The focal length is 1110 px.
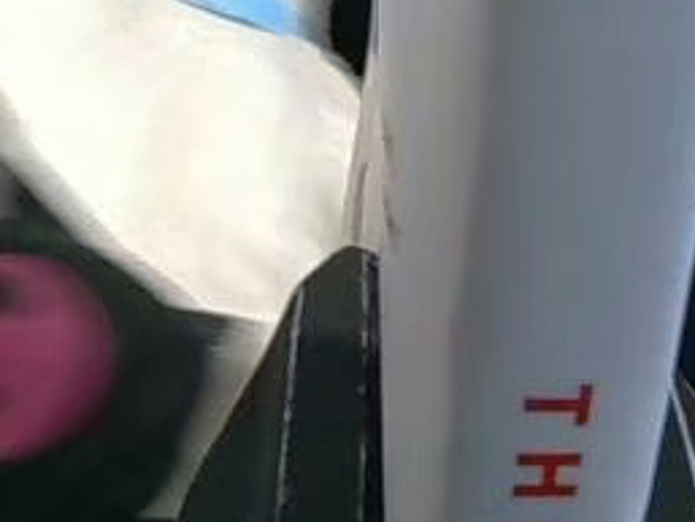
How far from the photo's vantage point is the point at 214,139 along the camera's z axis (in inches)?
15.55

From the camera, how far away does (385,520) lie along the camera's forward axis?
0.07 m

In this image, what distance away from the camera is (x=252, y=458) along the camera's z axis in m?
0.07

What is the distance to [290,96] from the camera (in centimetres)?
47.0

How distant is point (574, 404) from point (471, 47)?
0.75 inches

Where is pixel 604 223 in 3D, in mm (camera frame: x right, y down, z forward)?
(13, -2, 54)

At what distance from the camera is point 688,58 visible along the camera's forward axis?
1.96 inches

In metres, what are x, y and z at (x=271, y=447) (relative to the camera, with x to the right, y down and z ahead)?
(-0.005, 0.012, 0.074)

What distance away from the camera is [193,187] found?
14.35 inches

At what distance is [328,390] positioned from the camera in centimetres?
7.6

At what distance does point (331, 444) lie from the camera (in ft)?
0.24

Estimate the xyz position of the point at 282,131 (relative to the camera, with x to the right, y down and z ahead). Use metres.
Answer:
(-0.026, -0.053, 0.440)

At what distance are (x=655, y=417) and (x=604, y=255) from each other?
0.01 m

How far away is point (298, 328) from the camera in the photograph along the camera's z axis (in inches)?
3.21
